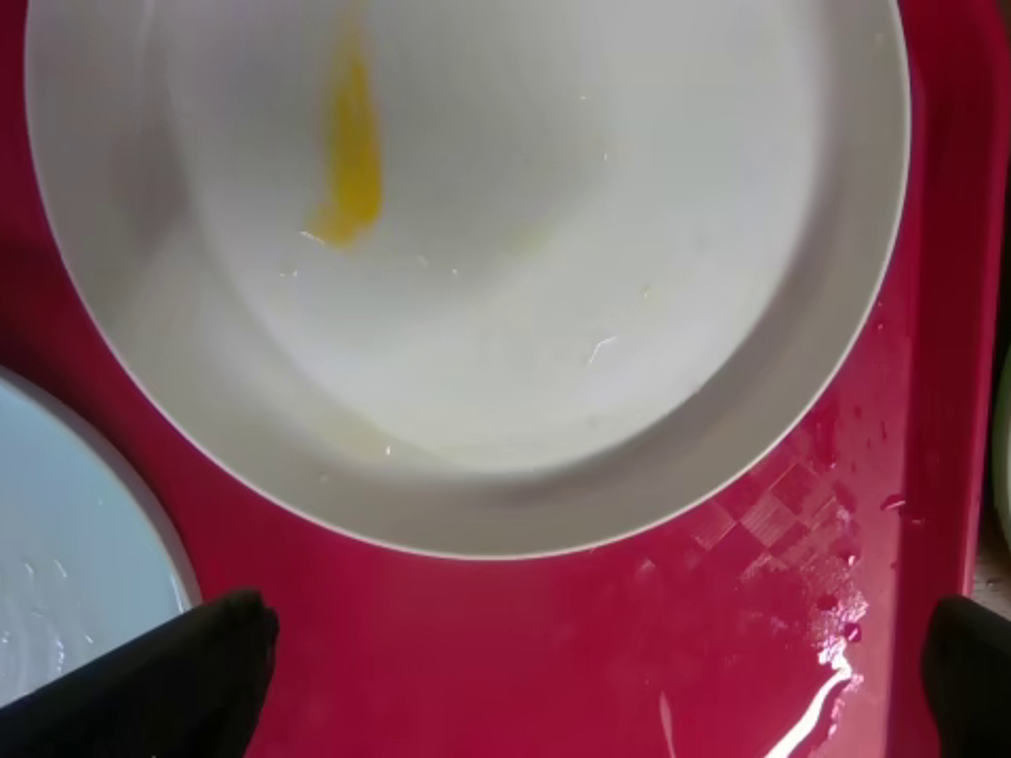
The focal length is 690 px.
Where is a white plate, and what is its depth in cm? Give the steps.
Pixel: (434, 377)
Opposite edges: (74, 277), (879, 277)
Span in pixels = 879 − 74 = 805 px
Physical span ≈ 19.2 cm
Distance from the camera = focal length × physical span ÷ span in pixels = 690 × 19.2 ÷ 805 = 16.5 cm
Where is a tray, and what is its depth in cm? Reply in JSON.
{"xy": [710, 639], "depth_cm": 20.1}
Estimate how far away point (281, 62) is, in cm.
16.2
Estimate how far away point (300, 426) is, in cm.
17.6
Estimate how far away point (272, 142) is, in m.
0.16
